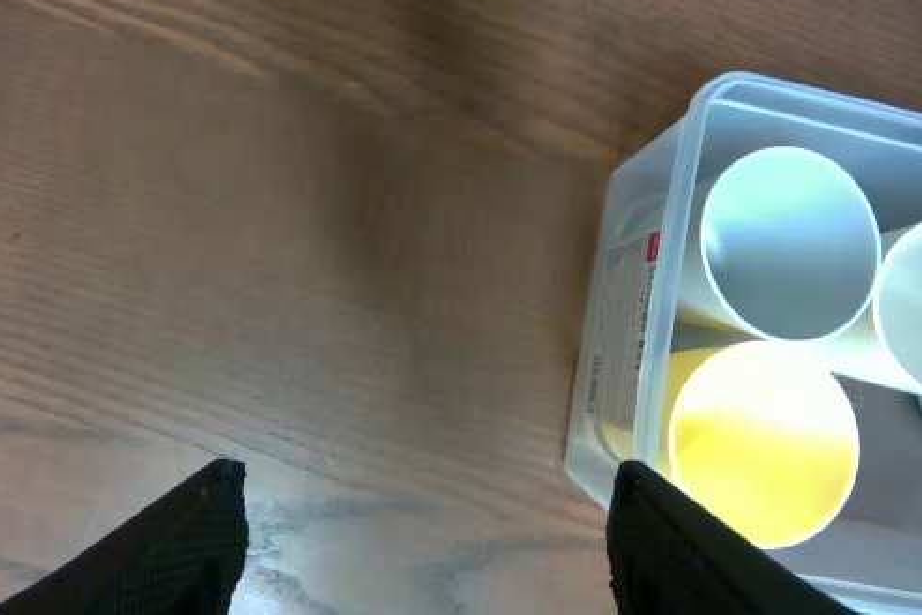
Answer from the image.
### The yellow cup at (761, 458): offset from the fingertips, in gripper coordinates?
right by 13.7 centimeters; down by 9.7 centimeters; forward by 11.3 centimeters

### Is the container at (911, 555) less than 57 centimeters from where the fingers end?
yes

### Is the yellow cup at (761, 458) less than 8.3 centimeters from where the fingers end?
no

